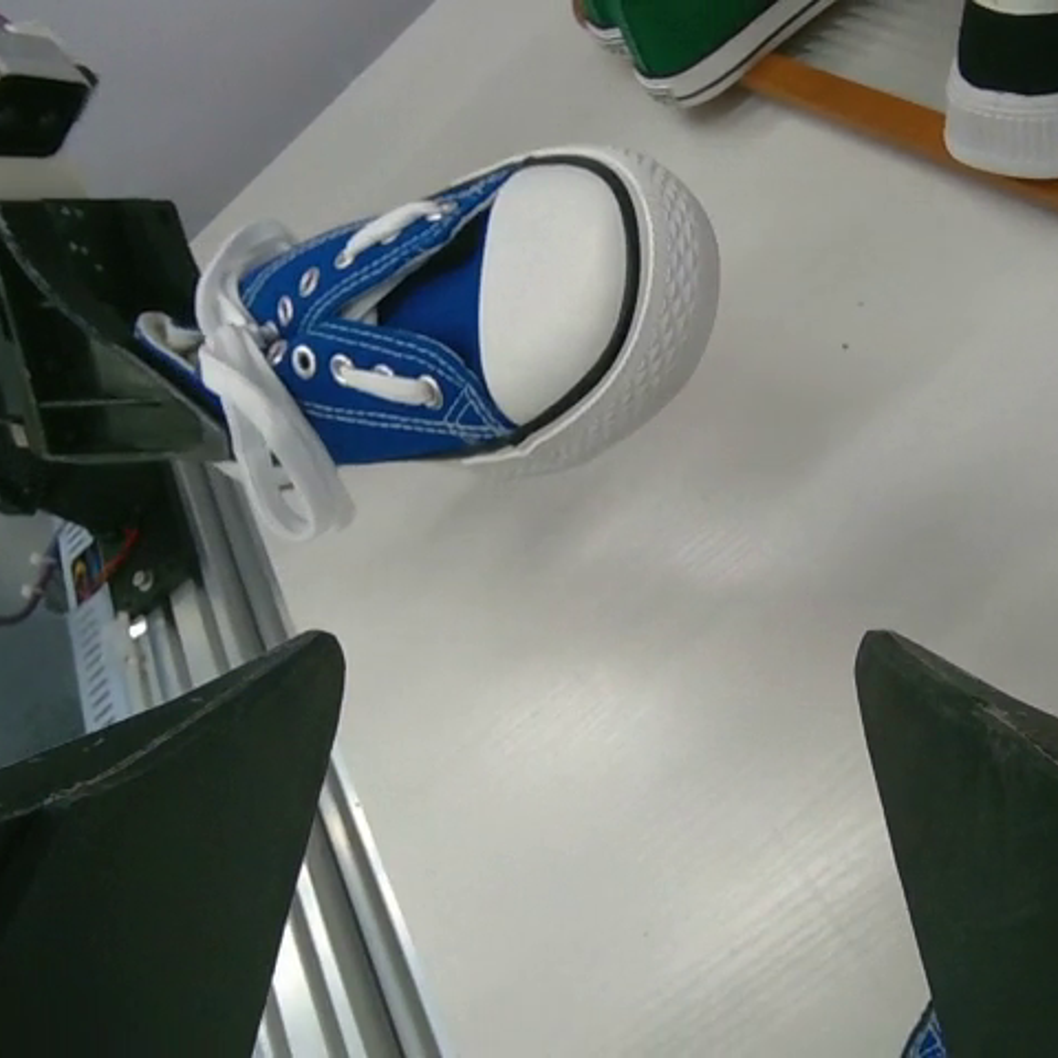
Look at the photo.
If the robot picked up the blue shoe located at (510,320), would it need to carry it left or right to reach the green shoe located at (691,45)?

right

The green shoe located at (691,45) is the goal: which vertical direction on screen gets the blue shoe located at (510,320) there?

up

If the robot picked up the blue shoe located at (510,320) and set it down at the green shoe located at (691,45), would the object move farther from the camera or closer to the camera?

farther

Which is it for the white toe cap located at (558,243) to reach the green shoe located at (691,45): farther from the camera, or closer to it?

farther

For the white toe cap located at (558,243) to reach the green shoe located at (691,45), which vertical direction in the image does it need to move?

up

